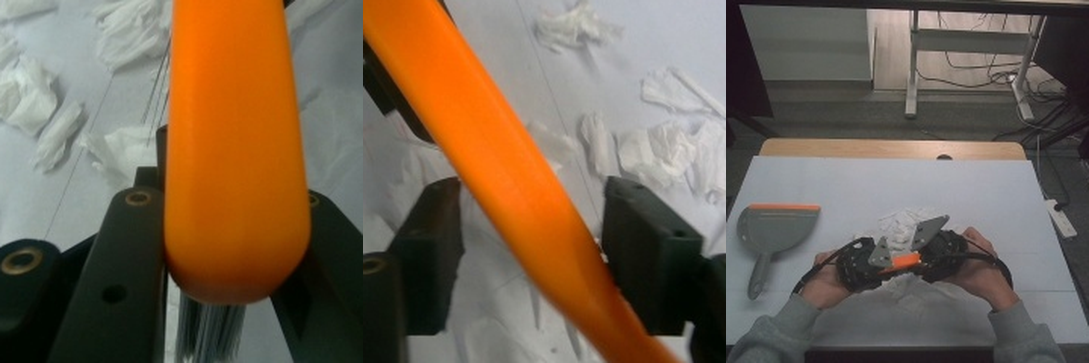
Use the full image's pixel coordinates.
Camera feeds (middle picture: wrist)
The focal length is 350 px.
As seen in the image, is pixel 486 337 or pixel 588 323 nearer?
pixel 588 323

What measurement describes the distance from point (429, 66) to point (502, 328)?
0.133 metres

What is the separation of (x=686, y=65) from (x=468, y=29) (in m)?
0.149

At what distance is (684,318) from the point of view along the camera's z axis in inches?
3.03

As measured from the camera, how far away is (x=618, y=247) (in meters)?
0.092

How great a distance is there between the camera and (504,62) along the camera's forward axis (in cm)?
22.0

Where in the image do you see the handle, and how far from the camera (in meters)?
(499, 171), 0.094 meters

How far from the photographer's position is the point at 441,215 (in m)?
0.079

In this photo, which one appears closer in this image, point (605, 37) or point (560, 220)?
point (560, 220)

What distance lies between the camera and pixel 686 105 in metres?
0.241

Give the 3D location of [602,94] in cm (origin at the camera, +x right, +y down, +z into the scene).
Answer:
(3.6, -5.5, 23.0)

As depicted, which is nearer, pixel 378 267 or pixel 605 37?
pixel 378 267

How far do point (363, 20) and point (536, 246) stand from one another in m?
0.068

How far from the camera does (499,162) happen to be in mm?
94

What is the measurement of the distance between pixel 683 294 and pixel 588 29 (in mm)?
210

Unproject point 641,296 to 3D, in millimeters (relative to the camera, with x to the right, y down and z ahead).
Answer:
(21, 26, 81)

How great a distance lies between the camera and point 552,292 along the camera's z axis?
0.087 meters

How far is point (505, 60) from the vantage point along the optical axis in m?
0.221
